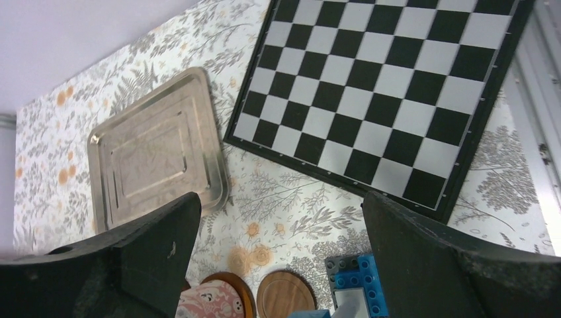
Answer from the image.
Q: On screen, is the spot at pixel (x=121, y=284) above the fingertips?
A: no
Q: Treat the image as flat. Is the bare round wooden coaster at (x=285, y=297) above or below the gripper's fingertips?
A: below
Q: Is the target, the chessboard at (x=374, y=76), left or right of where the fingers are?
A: right
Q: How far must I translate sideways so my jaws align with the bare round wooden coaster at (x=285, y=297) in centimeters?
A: right by 0.4 cm
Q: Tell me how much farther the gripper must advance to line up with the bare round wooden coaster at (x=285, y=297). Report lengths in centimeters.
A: about 2.5 cm
